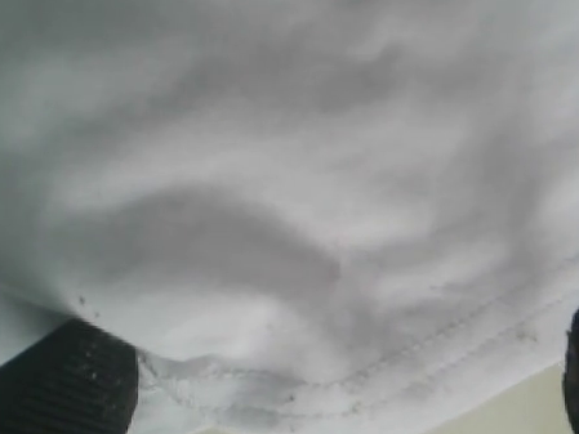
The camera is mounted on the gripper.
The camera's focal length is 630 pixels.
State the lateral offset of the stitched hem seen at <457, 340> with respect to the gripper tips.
Right 2.3 centimeters.
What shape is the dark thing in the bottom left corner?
It looks like a blunt shape with a rounded end.
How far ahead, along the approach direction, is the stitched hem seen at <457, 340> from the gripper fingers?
~1.3 centimeters.
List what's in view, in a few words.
White fabric, dark gripper fingers, pale surface
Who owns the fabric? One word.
Unknown
